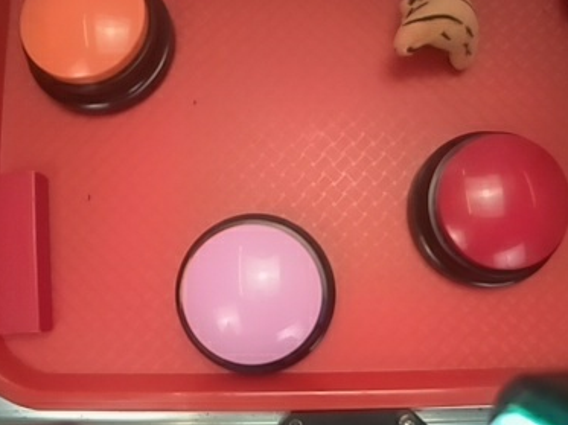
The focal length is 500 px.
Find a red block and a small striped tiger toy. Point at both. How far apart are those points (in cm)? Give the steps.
Red block: pixel (22, 252), depth: about 27.4 cm
Small striped tiger toy: pixel (437, 20), depth: about 25.5 cm
Offset in the image plane: about 25.6 cm
Depth offset = 27.4 - 25.5 = 1.9 cm
Total distance = sqrt(offset in the image plane^2 + depth offset^2) = sqrt(25.6^2 + 1.9^2) = 25.7 cm
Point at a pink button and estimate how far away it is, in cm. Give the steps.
Location: (255, 293)
Edges: (177, 293), (334, 293)
Size in pixels = 334 - 177 = 157 px
Real size: about 8.0 cm
Distance = focal length * real size / size in pixels = 500 * 8.0 / 157 = 25.5 cm
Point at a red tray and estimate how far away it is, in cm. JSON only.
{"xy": [302, 70], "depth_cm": 29.4}
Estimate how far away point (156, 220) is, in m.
0.29
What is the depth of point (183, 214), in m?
0.29
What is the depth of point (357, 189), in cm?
29.1
